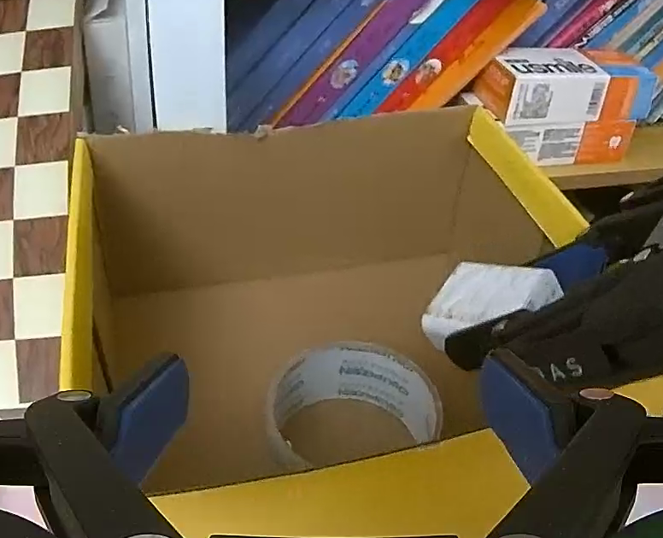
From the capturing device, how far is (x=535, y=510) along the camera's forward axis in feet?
0.216

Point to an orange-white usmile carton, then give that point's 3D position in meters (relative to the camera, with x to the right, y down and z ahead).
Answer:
(566, 85), at (0.172, -0.132, 0.431)

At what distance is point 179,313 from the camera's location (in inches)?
15.37

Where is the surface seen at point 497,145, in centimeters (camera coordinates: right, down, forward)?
(9.7, -7.1, 35.7)

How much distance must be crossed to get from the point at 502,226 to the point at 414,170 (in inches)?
2.61

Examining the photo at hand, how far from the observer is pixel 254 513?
184 millimetres

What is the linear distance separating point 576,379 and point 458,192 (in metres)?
0.249

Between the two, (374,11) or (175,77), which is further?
(374,11)

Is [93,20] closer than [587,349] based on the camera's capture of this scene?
No

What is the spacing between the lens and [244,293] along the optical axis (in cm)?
40.8

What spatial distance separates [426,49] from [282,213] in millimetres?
175

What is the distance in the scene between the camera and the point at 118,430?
0.101 metres

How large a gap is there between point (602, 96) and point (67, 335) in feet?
1.358

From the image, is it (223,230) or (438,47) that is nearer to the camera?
(223,230)

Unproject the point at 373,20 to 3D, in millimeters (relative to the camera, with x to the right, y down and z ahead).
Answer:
(30, -175, 426)

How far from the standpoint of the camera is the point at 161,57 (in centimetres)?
31.3

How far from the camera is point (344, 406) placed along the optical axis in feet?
1.134

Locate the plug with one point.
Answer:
[493,299]

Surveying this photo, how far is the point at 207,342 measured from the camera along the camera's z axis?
1.236ft
